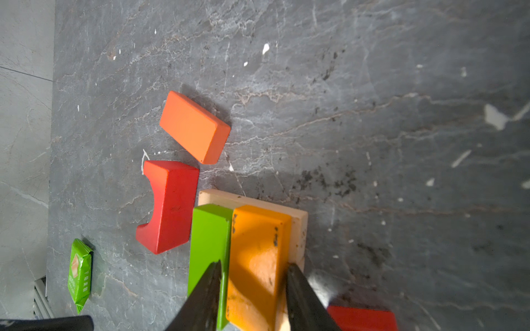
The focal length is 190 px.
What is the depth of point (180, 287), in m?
0.165
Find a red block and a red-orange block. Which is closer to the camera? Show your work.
Red block: pixel (361, 316), depth ≈ 8.8 cm
Red-orange block: pixel (195, 127), depth ≈ 13.2 cm
Compare the depths: 8.8 < 13.2
Answer: red block
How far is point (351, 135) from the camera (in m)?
0.095
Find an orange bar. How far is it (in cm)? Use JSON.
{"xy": [259, 229], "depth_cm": 9.0}
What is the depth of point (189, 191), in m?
0.146
